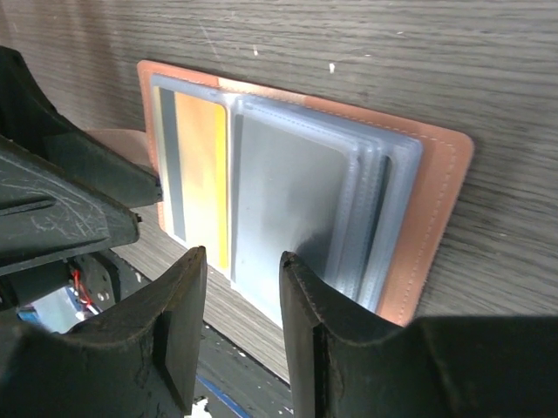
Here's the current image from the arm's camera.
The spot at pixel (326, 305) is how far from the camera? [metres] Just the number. 0.089
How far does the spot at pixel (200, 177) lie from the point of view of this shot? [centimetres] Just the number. 18.4
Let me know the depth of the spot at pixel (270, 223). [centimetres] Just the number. 15.7
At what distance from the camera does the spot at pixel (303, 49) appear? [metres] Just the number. 0.134
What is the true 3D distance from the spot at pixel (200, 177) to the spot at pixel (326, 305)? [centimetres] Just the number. 11.4
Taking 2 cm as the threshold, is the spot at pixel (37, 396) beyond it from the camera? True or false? True.
